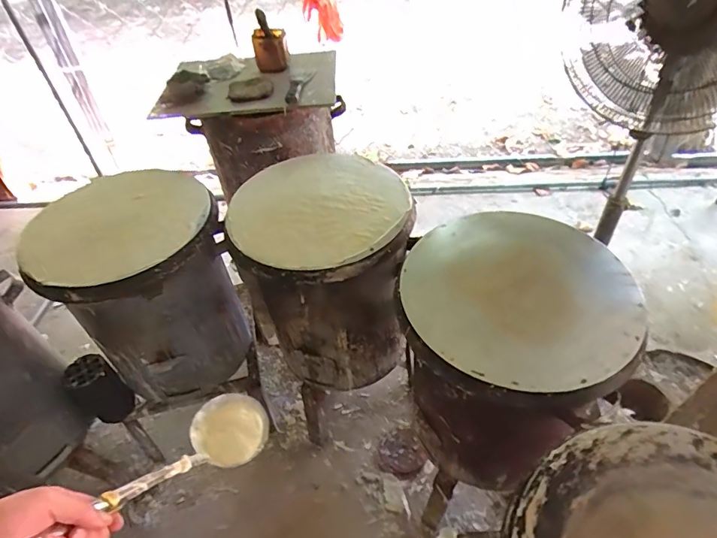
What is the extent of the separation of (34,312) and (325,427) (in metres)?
1.345

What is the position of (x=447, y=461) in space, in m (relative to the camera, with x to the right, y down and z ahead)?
(0.198, 0.429, 1.005)

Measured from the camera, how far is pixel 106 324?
3.190ft

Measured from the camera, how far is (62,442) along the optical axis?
3.617 feet

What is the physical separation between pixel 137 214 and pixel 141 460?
84.4 centimetres

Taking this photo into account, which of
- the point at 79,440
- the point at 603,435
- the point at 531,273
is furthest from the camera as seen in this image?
the point at 79,440

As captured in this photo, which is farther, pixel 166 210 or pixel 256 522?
pixel 256 522

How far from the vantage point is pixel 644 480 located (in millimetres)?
541

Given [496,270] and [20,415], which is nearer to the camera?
[496,270]

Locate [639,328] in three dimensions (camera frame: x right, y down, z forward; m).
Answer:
(0.441, 0.094, 0.708)

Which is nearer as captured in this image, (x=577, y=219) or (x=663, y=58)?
(x=663, y=58)

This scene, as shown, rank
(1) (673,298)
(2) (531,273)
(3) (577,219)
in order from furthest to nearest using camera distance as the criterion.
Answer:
(3) (577,219)
(1) (673,298)
(2) (531,273)

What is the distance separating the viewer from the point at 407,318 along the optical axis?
29.76 inches

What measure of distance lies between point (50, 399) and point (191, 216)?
1.740ft

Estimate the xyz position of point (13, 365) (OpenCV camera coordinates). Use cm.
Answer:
(-72.0, 20.1, 94.2)

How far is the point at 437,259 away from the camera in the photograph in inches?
33.15

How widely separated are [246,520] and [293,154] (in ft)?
3.434

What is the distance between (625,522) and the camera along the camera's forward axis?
520mm

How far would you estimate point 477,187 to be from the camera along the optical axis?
239.9cm

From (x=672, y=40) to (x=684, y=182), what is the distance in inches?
67.93

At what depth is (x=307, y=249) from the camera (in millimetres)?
865

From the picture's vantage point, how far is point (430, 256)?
0.844 m

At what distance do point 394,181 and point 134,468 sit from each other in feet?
3.921
